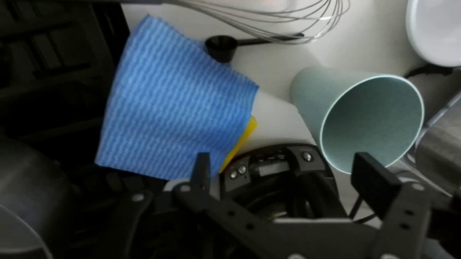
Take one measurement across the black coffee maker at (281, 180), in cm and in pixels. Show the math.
True size ≈ 14.9 cm
Endpoints: (220, 183), (334, 179)
Size in the image = √((334 − 220)² + (183 − 179)²) = 114 px
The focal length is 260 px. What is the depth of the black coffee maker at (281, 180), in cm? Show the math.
Distance = focal length × true size / size in the image = 260 × 14.9 / 114 = 34.0 cm
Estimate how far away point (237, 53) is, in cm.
30.3
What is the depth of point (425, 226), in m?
0.085
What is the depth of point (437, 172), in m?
0.310
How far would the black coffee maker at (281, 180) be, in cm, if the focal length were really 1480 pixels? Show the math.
Distance = focal length × true size / size in the image = 1480 × 14.9 / 114 = 193.4 cm
